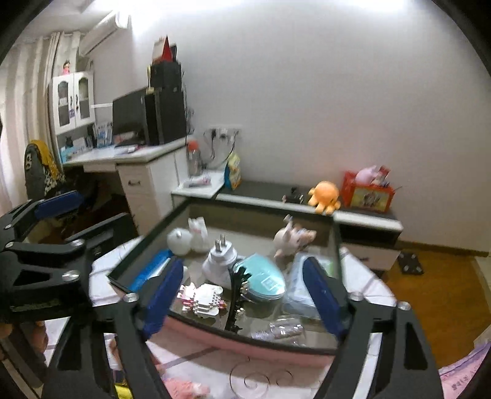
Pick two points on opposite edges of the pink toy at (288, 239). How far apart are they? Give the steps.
Real span ≈ 4.6 cm
Edge pixels: (276, 232), (302, 248)
Span in the image = √((302 − 276)² + (248 − 232)²) = 31 px
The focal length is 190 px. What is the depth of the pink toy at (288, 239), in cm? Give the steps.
Distance from the camera = focal length × real span / span in the image = 190 × 4.6 / 31 = 28.2 cm
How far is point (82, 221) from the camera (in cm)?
139.5
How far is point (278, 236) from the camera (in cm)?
27.1
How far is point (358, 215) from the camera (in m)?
0.927
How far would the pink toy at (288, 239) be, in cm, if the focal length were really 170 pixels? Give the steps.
Distance from the camera = focal length × real span / span in the image = 170 × 4.6 / 31 = 25.2 cm
